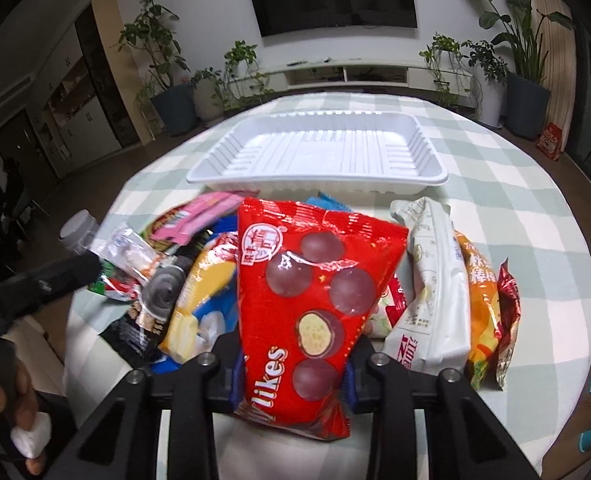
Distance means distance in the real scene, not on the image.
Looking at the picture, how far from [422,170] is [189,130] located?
8.335 feet

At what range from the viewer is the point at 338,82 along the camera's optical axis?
1.707 metres

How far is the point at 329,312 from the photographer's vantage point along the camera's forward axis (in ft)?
0.268

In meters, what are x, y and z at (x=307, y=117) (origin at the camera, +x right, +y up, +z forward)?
(0.019, 0.191, 0.349)

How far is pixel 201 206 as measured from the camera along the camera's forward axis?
0.213 metres

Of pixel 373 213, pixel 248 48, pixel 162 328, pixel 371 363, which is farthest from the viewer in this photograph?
pixel 248 48

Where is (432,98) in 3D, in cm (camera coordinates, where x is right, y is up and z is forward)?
(117.6, 123.1, 162.1)

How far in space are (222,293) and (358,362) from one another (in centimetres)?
9.2

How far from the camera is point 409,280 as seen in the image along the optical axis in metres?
0.157

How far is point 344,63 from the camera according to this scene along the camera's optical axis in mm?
1564

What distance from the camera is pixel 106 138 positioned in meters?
2.475

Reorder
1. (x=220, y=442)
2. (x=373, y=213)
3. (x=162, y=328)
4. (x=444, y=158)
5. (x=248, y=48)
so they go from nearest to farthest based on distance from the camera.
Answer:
(x=220, y=442) < (x=162, y=328) < (x=373, y=213) < (x=444, y=158) < (x=248, y=48)

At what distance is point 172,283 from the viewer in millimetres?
146

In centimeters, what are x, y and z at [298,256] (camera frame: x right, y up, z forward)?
(0.1, -0.6, 8.6)

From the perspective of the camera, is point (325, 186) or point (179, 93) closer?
point (325, 186)

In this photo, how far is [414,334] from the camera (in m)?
0.102

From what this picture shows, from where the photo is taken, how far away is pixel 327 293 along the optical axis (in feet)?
0.271

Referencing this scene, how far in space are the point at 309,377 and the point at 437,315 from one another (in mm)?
70

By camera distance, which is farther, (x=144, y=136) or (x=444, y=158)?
(x=144, y=136)

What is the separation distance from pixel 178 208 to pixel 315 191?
0.135 meters

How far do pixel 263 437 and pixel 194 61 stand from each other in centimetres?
275.0

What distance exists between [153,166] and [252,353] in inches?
18.69
